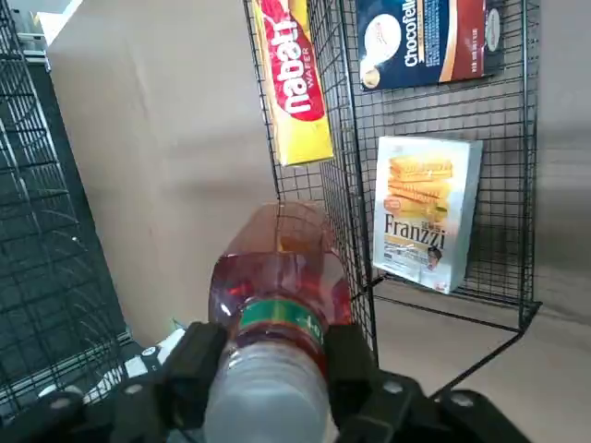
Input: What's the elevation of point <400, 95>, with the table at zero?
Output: It's 0.000 m up.
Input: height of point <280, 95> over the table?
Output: Its height is 0.221 m.
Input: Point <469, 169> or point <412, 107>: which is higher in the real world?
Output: Point <469, 169> is higher.
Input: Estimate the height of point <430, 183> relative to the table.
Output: It's 0.051 m up.
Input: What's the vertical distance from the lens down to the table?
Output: It's 0.386 m up.
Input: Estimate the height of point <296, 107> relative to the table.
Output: Its height is 0.215 m.
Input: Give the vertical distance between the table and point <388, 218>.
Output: Its height is 0.052 m.
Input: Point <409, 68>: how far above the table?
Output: It's 0.061 m up.
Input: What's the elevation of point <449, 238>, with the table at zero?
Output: It's 0.053 m up.
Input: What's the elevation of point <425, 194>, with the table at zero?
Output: Its height is 0.051 m.
